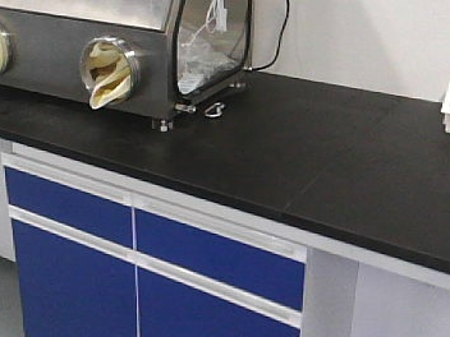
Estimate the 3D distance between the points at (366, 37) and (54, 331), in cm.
117.0
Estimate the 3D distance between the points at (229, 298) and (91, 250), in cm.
38.5
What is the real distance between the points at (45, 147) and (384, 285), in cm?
87.0
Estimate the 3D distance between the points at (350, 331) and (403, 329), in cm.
13.2
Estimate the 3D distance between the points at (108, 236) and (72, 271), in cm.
18.3
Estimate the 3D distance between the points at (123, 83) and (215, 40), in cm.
58.1
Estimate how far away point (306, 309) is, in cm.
129.4
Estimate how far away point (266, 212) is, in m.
1.195
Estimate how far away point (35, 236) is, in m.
1.632
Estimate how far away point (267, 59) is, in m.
1.854
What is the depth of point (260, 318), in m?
1.305
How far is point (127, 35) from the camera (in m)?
1.426
